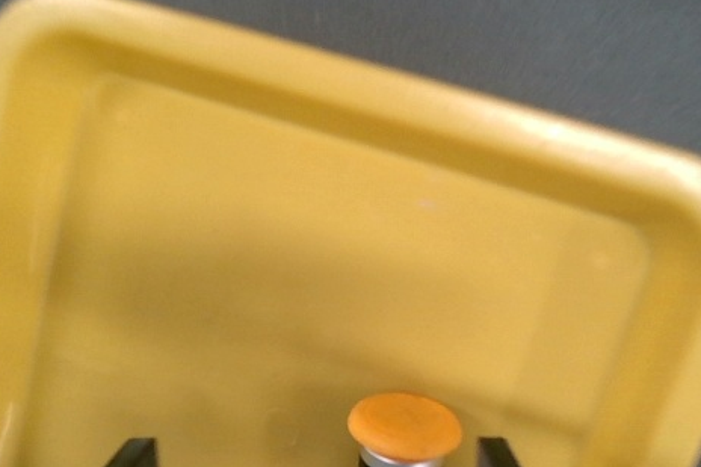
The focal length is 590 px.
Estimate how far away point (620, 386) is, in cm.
20.2
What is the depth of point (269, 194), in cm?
21.7
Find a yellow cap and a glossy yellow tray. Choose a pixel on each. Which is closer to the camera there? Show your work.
Yellow cap: pixel (402, 426), depth ≈ 19.4 cm
Glossy yellow tray: pixel (221, 231), depth ≈ 22.2 cm
Comparison: 19.4 < 22.2
Answer: yellow cap
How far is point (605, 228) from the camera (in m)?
0.200
